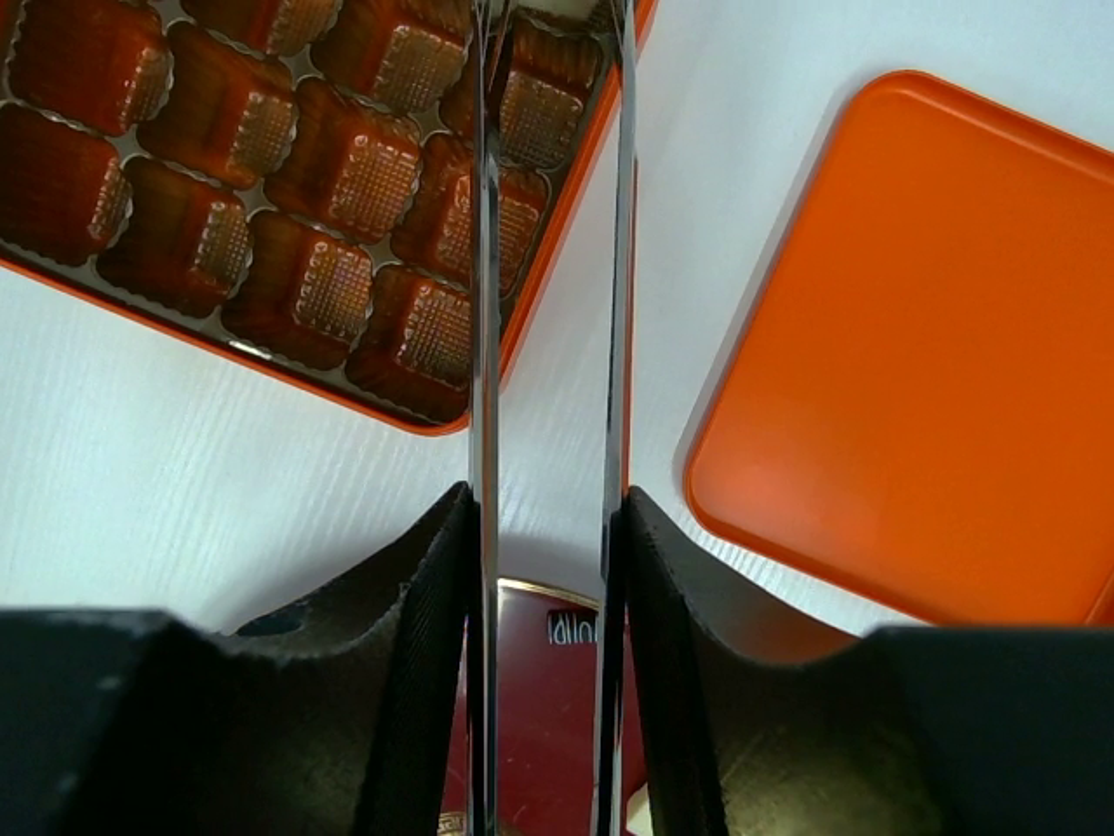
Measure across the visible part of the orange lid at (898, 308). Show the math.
Real size ≈ 20.9 cm
Opposite edges: (898, 72), (898, 610)
Size in pixels = 610 - 72 = 538 px
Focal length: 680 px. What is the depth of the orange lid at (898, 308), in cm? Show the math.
Distance = focal length · real size / size in pixels = 680 · 20.9 / 538 = 26.4 cm
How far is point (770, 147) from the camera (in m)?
0.255
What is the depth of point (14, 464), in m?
0.277
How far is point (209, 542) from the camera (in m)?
0.280
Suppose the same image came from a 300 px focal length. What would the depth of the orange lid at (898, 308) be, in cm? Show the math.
Distance = focal length · real size / size in pixels = 300 · 20.9 / 538 = 11.7 cm
